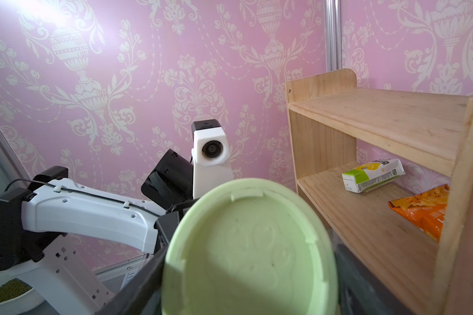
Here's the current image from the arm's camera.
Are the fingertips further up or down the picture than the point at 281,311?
Up
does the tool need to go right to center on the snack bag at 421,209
Yes
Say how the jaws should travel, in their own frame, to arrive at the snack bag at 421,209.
Right by 30.1 cm / down by 15.4 cm / forward by 19.7 cm
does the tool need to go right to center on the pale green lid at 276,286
Yes
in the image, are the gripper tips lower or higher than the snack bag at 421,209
Lower
